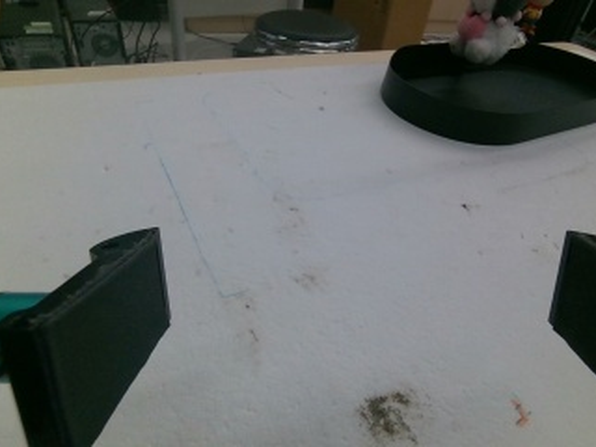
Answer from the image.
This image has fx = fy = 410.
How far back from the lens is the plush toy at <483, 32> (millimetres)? It's roughly 421 mm from the lens.
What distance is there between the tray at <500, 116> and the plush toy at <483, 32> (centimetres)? Best guess: 15.6 cm.
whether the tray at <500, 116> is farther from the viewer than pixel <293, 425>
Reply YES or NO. YES.
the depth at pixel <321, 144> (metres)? Depth: 0.322 m.
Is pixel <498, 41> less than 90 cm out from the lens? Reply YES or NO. YES.
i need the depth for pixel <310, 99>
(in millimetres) It's roughly 389 mm from the lens.
